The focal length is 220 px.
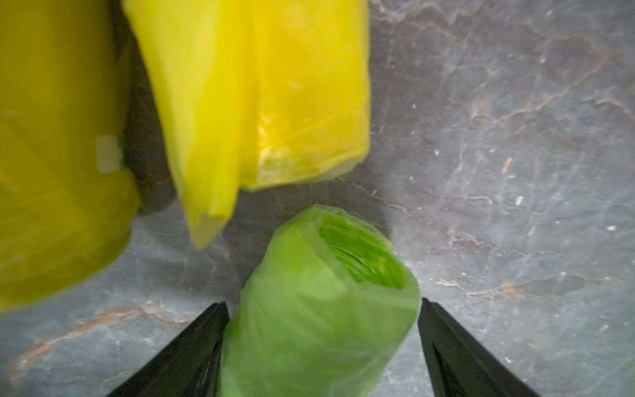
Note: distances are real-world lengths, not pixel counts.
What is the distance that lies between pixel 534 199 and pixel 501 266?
3.9 cm

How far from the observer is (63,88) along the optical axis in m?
0.048

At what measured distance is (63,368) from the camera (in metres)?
0.109

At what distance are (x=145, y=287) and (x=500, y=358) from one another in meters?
0.226

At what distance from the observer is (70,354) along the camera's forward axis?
107 millimetres

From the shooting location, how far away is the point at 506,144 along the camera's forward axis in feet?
0.332

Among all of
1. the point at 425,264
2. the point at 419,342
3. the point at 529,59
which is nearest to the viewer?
the point at 529,59

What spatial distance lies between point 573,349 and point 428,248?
0.544 feet

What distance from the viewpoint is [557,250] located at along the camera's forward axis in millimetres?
129

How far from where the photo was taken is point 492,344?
0.493ft

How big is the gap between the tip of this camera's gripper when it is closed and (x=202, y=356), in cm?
4.7

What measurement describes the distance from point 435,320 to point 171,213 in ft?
0.357

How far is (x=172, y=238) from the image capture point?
9.4cm

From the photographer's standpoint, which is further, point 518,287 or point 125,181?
point 518,287

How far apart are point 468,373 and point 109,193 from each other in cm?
11.0

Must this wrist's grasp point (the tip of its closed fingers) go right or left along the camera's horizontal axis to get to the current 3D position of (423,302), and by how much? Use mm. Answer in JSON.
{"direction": "right", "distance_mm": 45}

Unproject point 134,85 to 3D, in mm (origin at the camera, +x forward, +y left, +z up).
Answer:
(74, 62, 34)

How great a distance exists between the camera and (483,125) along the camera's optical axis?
97 millimetres

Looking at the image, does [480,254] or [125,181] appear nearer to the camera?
[125,181]

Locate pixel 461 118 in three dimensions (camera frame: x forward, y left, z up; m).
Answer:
(0.094, -0.060, 0.030)

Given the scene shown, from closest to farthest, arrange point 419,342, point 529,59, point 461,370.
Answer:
point 461,370, point 529,59, point 419,342

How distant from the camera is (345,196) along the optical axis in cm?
9.9

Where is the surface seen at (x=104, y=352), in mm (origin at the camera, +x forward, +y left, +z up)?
(109, 106, -74)

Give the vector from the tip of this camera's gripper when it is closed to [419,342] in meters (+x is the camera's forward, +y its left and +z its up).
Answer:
(0.044, -0.062, -0.038)

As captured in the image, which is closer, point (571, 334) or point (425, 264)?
point (425, 264)

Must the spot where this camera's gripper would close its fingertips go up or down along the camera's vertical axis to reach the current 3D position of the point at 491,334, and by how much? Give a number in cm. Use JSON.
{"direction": "down", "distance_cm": 3.8}

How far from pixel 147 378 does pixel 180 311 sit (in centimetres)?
5.0
